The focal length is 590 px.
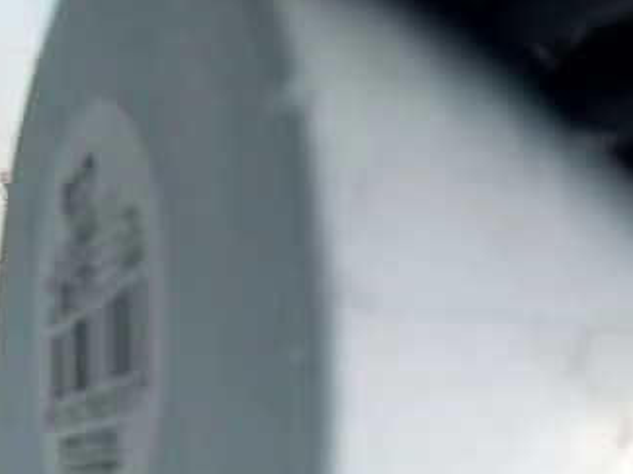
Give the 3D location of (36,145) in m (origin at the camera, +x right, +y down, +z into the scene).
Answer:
(-0.036, -0.012, 0.087)

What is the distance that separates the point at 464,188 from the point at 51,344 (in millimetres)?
57

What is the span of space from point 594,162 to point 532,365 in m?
0.021

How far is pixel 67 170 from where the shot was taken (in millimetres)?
77

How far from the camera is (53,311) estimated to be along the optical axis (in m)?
0.080

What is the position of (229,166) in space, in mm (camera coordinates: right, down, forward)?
(-7, -6, 53)

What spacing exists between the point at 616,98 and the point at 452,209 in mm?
19

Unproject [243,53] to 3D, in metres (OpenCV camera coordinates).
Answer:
(-0.006, -0.015, 0.051)

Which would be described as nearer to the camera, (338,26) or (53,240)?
(338,26)

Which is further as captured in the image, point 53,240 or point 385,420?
point 53,240

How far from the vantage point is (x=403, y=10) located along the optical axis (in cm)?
5.2

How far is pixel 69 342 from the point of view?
0.250 feet

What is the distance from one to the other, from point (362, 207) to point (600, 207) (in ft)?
0.077

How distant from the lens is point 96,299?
0.233 feet

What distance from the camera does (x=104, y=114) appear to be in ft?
0.228

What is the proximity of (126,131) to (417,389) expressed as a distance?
0.133 feet

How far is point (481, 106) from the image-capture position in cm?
5.1

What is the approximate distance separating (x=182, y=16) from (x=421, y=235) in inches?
1.16

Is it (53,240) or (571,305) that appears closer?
(571,305)

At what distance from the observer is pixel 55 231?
0.262 ft

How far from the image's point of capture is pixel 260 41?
0.050 meters
